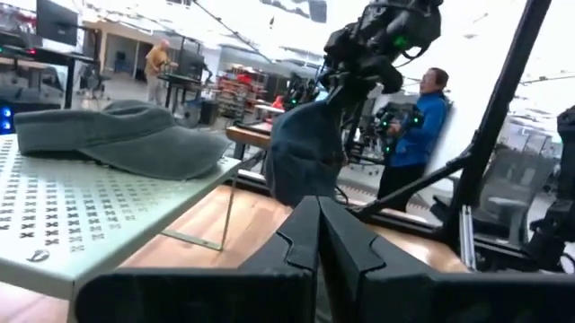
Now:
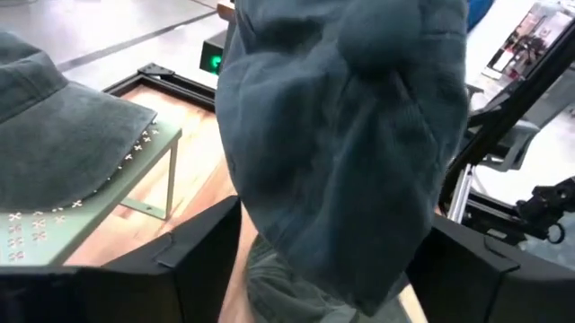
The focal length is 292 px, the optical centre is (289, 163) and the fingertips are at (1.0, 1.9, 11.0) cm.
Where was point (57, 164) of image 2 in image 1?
[185, 155]
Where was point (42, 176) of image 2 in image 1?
[178, 160]
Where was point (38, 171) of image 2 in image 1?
[175, 158]
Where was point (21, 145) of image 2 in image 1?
[165, 144]
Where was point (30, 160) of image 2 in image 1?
[170, 152]
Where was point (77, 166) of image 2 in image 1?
[197, 156]
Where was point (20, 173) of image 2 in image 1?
[166, 158]
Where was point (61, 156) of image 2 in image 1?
[187, 151]
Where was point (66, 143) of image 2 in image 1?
[189, 145]
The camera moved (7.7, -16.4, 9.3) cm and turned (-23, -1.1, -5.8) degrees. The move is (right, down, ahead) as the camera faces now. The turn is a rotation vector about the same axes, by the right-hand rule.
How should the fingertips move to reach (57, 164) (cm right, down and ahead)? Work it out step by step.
Match in image 1: (185, 155)
Lens distortion: small
Corrected for the turn = (185, 155) rotated by (23, 1.1, 5.8) degrees = (188, 18)
Shift in y = 18 - 164 = -146 px
Pixels from centre = 18 - 163 = -145 px
Depth = (focal length * move down - pixels from centre * move ahead) / shift = (292 * (-16.4) - (-145) * 9.3) / (-146) = (-4788.8 - (-1348.5)) / (-146) = -3440.3 / (-146) = 23.6 cm
Right of the camera ≈ -19.0 cm
Down from the camera ≈ 0.1 cm
Offset = (right, down, depth) - fingertips = (-19.0, 0.1, 23.6) - (1.0, 1.9, 11.0) = (-20.0, -1.8, 12.6) cm
Between the fingers? no
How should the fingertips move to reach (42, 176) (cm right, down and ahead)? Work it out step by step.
Match in image 1: (178, 160)
Lens distortion: small
Corrected for the turn = (178, 160) rotated by (23, 1.1, 5.8) degrees = (181, 24)
Shift in y = 24 - 176 = -152 px
Pixels from centre = 24 - 163 = -139 px
Depth = (focal length * move down - pixels from centre * move ahead) / shift = (292 * (-16.4) - (-139) * 9.3) / (-152) = (-4788.8 - (-1292.7)) / (-152) = -3496.1 / (-152) = 23.0 cm
Right of the camera ≈ -19.7 cm
Down from the camera ≈ 1.0 cm
Offset = (right, down, depth) - fingertips = (-19.7, 1.0, 23.0) - (1.0, 1.9, 11.0) = (-20.7, -0.9, 12.0) cm
Between the fingers? no
